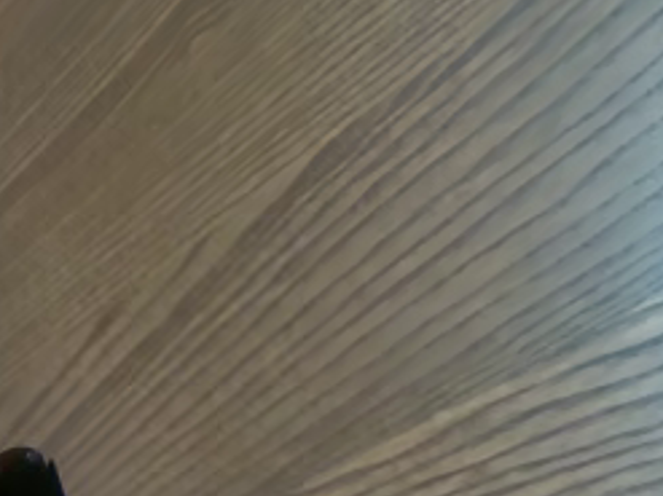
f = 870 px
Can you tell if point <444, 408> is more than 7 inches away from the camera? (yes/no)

Yes

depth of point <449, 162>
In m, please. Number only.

0.33

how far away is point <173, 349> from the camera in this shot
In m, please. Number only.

0.43

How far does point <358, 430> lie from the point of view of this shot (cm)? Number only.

37

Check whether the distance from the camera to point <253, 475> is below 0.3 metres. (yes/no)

No

